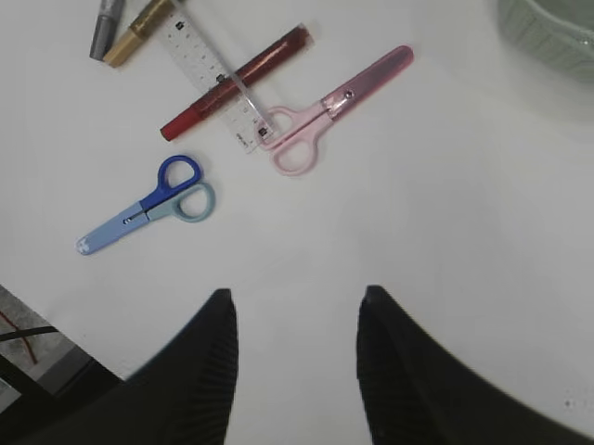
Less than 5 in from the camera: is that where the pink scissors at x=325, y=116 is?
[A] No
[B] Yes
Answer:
[A] No
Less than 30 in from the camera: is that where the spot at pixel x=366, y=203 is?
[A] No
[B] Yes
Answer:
[B] Yes
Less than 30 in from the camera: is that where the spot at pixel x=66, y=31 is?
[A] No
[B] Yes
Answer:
[B] Yes
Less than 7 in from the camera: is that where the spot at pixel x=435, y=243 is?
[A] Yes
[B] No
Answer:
[B] No
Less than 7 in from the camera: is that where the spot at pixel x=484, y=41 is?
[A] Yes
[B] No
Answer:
[B] No
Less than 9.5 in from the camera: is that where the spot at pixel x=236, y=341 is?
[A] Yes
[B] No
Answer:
[A] Yes
